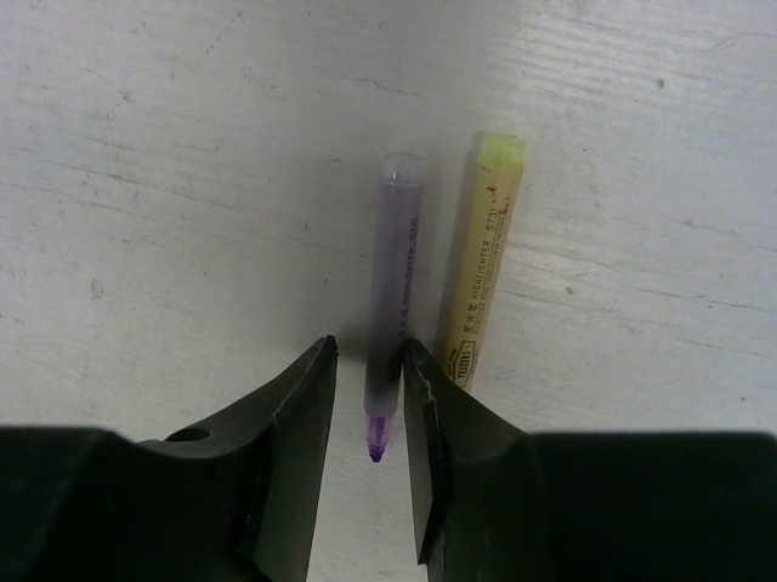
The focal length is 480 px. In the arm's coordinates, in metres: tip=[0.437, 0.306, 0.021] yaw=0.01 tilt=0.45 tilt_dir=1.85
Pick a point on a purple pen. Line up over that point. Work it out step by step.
Purple pen: pixel (392, 257)
Going straight down, the gripper lands at: (368, 350)
Error right in the picture ≈ 0.008 m
Error up in the picture ≈ 0.033 m
Picture right, in the arm's axes = (cos(yaw), sin(yaw)) = (cos(0.01), sin(0.01)) = (1.000, 0.010)
Picture up, in the arm's axes = (-sin(yaw), cos(yaw)) = (-0.010, 1.000)
Move = error right * picture right + error up * picture up = 0.008 * (1.000, 0.010) + 0.033 * (-0.010, 1.000) = (0.008, 0.033) m
New position = tip + move = (0.437, 0.306) + (0.008, 0.033) = (0.445, 0.339) m
Length of the move = sqrt(0.008^2 + 0.033^2) = 0.034 m
Already lined up (within 0.02 m)? 0.034 >= 0.02, so no
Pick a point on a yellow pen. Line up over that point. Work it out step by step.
Yellow pen: pixel (500, 158)
Going straight down, the gripper lands at: (368, 350)
Error right in the picture ≈ 0.034 m
Error up in the picture ≈ 0.062 m
Picture right, in the arm's axes = (cos(yaw), sin(yaw)) = (cos(0.01), sin(0.01)) = (1.000, 0.010)
Picture up, in the arm's axes = (-sin(yaw), cos(yaw)) = (-0.010, 1.000)
Move = error right * picture right + error up * picture up = 0.034 * (1.000, 0.010) + 0.062 * (-0.010, 1.000) = (0.033, 0.062) m
New position = tip + move = (0.437, 0.306) + (0.033, 0.062) = (0.470, 0.368) m
Length of the move = sqrt(0.033^2 + 0.062^2) = 0.070 m
Already lined up (within 0.02 m)? 0.070 >= 0.02, so no
